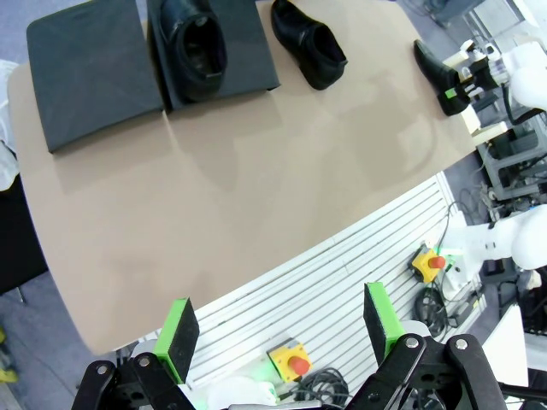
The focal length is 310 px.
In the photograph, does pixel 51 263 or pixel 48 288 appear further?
pixel 48 288

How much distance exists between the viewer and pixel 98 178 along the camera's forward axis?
0.483m

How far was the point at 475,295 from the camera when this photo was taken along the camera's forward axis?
937mm

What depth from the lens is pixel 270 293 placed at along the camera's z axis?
710mm

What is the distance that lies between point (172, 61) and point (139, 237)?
0.302 metres

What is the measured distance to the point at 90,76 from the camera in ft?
1.369

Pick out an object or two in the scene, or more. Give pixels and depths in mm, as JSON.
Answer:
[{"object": "stand", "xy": [86, 77], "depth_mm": 415}]

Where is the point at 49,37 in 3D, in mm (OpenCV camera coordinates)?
(-389, -299, 371)

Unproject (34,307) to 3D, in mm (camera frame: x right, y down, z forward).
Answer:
(-1133, 457, 1093)

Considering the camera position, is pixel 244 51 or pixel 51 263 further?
pixel 244 51

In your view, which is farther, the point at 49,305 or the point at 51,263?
the point at 49,305

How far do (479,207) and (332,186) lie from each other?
2281mm

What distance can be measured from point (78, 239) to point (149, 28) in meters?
0.406

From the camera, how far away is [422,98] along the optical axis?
815 mm

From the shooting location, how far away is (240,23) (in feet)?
1.707

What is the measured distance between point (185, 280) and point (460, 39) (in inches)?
145.99

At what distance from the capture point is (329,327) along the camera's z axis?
75.0 centimetres

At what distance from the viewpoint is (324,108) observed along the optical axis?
26.49 inches
